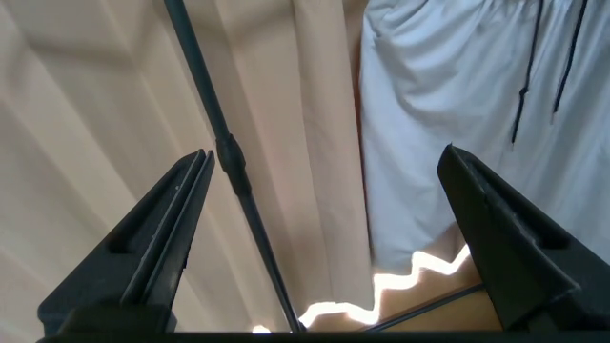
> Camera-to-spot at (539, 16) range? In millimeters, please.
It's 390 millimetres away.
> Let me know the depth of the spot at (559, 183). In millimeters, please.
Depth: 473 millimetres.
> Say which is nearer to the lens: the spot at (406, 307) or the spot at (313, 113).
The spot at (313, 113) is in front.
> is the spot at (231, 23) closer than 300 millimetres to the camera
No.
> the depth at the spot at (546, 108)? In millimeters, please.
I'd estimate 427 millimetres.
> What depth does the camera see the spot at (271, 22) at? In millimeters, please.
Roughly 547 millimetres.
